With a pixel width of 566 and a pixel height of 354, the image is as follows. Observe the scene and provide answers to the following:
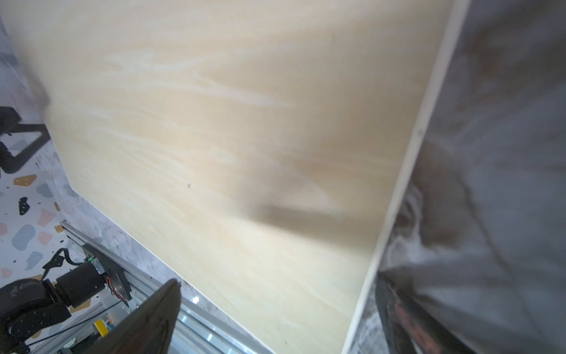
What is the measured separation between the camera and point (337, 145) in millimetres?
82

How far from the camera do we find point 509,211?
63mm

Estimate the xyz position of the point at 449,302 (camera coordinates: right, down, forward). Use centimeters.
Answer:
(7.0, 4.8, 8.1)

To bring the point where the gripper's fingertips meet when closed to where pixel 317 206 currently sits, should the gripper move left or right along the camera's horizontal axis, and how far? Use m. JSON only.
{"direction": "right", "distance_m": 0.018}

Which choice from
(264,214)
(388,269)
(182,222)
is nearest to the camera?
(388,269)

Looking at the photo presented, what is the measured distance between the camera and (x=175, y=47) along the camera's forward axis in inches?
3.98

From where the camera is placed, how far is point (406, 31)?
60mm

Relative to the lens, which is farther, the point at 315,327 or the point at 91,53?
the point at 91,53

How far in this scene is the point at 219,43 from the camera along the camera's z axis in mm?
88

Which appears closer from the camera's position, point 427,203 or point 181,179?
point 427,203

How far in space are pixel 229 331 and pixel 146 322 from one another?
16.5cm

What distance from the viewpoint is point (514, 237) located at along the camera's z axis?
2.52 inches

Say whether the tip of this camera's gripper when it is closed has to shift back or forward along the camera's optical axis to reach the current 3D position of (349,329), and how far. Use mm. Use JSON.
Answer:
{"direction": "forward", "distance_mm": 19}

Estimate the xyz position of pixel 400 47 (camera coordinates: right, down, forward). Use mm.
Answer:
(38, -37, 62)

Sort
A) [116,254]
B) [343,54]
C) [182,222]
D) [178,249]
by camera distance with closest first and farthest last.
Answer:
[343,54], [182,222], [178,249], [116,254]

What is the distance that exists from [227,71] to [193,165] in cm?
6.3

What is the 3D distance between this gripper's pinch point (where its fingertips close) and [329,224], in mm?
38

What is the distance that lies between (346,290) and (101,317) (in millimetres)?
896

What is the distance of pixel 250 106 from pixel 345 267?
3.47 inches

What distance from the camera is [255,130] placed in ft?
0.32

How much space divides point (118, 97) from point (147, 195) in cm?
8.2

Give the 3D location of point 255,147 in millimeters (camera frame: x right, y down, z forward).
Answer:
(-12, -13, 102)

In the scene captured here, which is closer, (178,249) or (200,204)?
(200,204)

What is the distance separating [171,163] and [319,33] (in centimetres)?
12.3

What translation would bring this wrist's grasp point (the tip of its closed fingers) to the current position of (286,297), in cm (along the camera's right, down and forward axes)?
(0.5, 2.5, 3.7)

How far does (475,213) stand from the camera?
67 mm

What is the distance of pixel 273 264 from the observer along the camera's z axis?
5.06 inches
